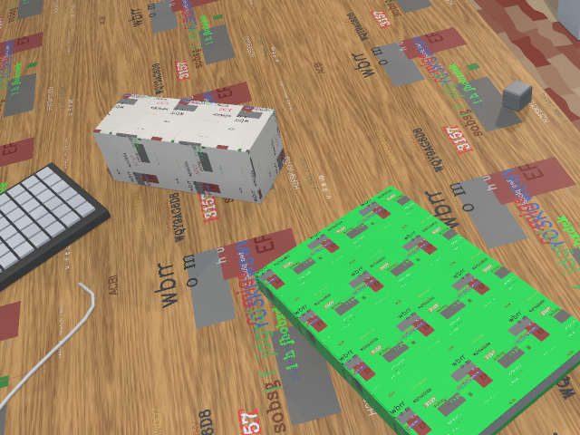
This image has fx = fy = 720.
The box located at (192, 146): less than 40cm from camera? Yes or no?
no

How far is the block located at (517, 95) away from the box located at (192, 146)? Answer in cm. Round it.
36

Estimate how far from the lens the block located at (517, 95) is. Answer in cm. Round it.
79

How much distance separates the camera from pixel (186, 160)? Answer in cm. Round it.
76

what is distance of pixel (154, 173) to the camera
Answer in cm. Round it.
80

